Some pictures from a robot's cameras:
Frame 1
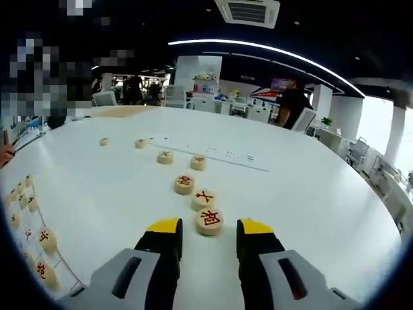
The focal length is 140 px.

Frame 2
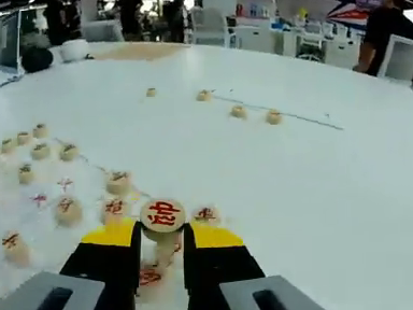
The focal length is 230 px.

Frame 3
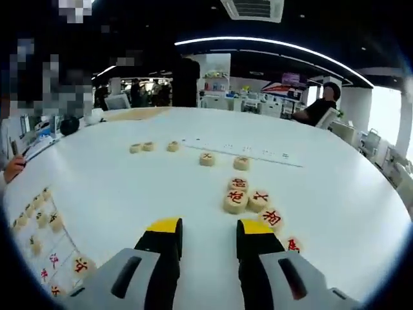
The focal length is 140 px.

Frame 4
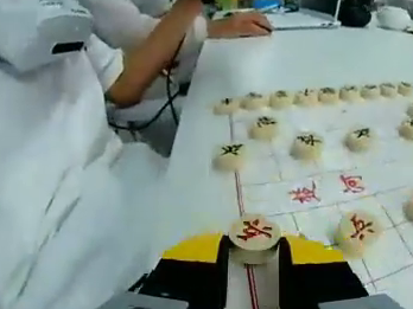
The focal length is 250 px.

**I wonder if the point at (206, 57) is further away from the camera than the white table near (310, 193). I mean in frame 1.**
Yes

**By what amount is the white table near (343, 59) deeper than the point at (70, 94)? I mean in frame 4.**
0.10 metres

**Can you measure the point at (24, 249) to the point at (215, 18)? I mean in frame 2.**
2.81 metres

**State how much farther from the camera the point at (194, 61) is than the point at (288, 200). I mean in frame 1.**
3.76 metres

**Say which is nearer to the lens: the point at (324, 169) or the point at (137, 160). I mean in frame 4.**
The point at (324, 169)

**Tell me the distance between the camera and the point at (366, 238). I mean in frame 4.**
0.11 metres

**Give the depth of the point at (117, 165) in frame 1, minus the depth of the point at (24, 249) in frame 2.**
0.07 metres

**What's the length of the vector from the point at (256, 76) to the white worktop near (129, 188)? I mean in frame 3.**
5.38 metres

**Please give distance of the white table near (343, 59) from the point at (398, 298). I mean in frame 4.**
0.42 metres

